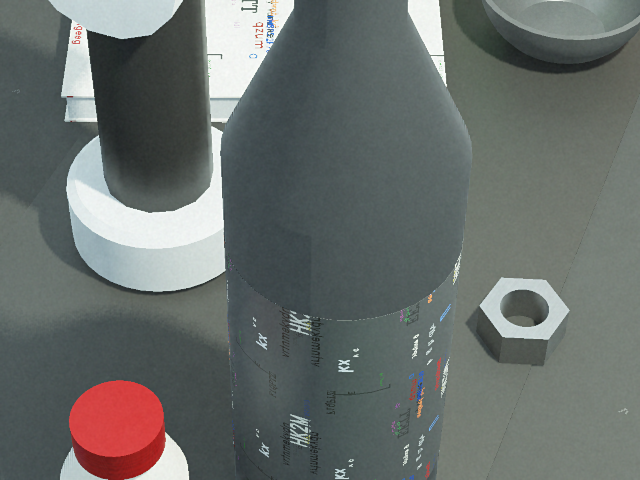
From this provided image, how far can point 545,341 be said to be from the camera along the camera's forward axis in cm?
66.1

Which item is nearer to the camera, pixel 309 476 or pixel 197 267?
pixel 309 476

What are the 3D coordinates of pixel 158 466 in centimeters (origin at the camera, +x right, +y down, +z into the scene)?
(-5.2, 7.3, 52.8)

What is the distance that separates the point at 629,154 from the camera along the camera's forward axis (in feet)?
2.489

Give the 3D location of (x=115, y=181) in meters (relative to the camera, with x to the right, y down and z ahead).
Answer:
(-0.085, -0.024, 0.677)

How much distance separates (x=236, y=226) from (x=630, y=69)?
36.3cm

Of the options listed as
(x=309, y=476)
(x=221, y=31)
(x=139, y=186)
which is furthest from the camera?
(x=221, y=31)

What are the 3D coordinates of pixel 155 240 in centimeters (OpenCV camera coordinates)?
(-6.8, 0.0, 67.2)

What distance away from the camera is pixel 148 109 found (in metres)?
0.638

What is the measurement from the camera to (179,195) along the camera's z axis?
0.677m

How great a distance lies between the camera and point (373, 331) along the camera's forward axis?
49.9cm

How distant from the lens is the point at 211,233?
0.678 m

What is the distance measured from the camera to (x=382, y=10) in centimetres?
43.7

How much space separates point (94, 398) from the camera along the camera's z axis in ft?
1.725

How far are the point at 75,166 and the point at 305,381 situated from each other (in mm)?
221

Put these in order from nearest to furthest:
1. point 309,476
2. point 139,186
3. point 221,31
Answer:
point 309,476 < point 139,186 < point 221,31

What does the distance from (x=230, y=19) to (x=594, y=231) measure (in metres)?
0.207

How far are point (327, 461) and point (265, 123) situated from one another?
13.7 centimetres

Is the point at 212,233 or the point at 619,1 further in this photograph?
the point at 619,1

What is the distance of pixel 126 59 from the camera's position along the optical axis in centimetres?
62.0

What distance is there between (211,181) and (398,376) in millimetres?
199

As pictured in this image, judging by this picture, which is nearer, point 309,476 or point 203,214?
point 309,476

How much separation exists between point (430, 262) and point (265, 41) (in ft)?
1.042
